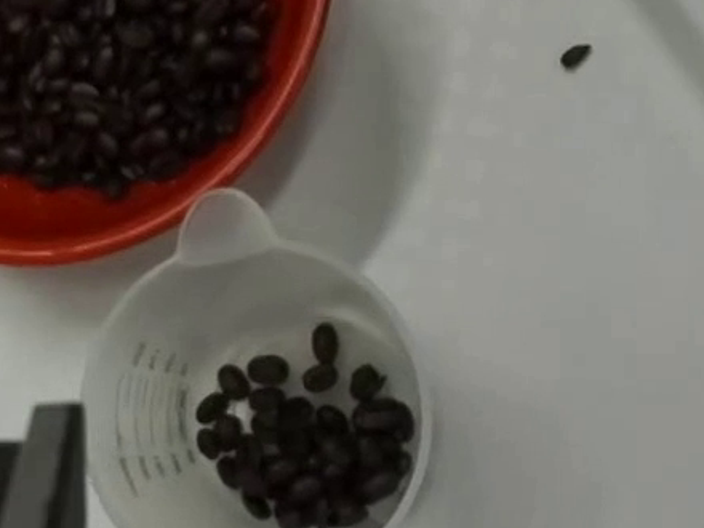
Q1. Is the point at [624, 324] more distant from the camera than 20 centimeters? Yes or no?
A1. yes

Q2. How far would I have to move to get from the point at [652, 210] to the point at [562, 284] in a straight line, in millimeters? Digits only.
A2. 32

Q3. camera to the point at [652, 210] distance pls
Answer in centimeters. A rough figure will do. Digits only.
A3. 35

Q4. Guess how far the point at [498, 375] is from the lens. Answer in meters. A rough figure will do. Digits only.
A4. 0.35

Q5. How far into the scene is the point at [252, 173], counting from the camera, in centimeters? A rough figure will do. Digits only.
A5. 37

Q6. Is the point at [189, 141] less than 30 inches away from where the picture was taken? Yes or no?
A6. yes

